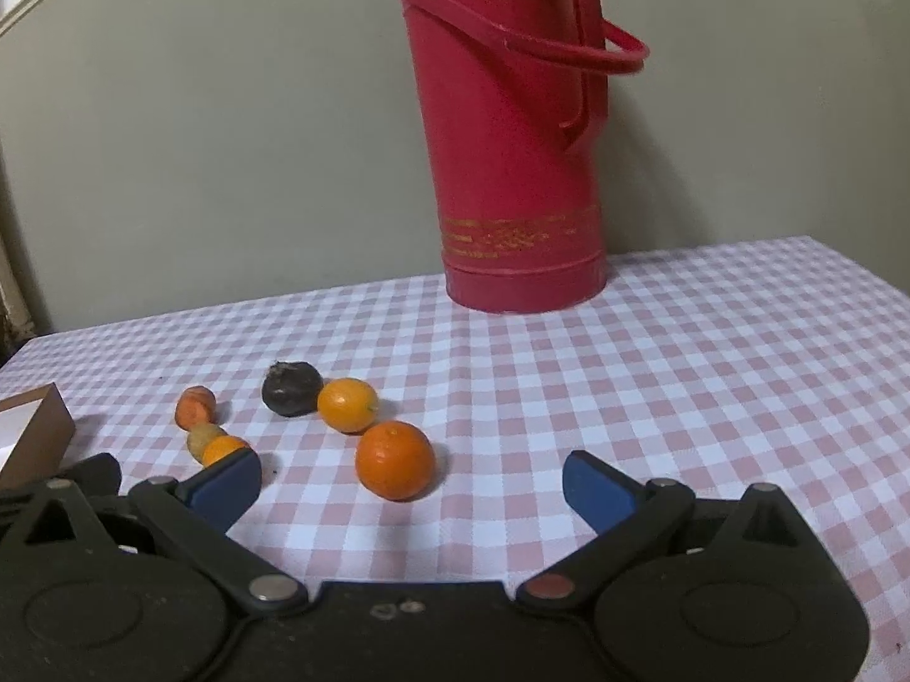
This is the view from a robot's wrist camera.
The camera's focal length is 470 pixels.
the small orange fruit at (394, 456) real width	1.5 inches.
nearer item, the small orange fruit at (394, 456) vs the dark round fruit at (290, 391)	The small orange fruit.
